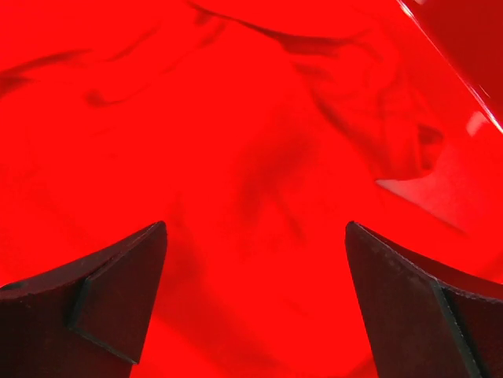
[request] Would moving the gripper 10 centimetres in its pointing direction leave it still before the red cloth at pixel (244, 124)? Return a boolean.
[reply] False
